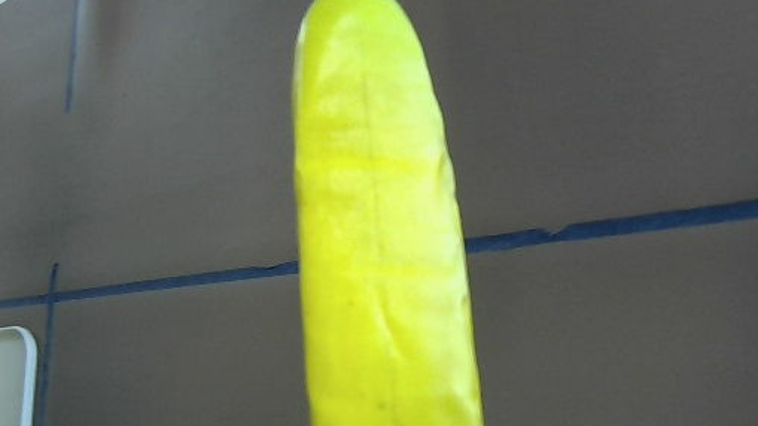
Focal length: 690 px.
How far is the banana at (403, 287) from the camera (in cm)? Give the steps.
Actual span ≈ 2.9 cm
Opposite edges: (301, 297), (466, 281)
Span in the image = √((466 - 301)² + (297 - 281)²) = 166 px
Distance = focal length × actual span / span in the image = 690 × 2.9 / 166 = 12.1 cm
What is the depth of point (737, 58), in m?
0.37
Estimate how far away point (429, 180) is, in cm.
12.2
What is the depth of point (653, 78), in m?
0.40
